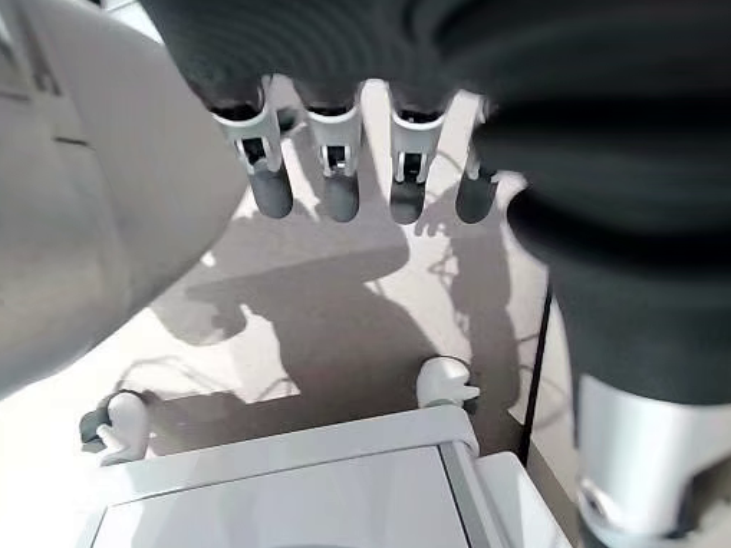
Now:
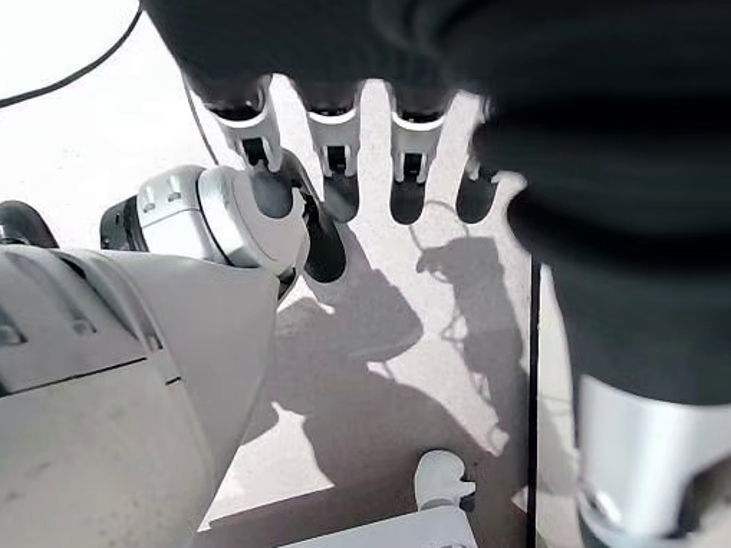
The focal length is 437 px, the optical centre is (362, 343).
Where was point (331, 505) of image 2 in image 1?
[332, 405]
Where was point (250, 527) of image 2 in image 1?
[251, 421]
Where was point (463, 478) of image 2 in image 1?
[467, 383]
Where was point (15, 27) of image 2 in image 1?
out of view
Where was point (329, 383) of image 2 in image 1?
[336, 279]
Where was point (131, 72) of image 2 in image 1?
out of view
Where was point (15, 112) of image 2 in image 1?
out of view
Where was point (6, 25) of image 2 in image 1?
out of view
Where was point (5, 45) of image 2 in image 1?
out of view
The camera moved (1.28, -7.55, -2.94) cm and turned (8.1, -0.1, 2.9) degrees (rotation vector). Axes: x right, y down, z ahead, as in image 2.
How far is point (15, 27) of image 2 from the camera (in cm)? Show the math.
In image 1: out of view, so can't triangulate
Depth by eye ≈ 55.9 cm
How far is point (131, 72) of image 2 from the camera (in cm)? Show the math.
In image 1: out of view, so can't triangulate
Depth by eye ≈ 59.2 cm
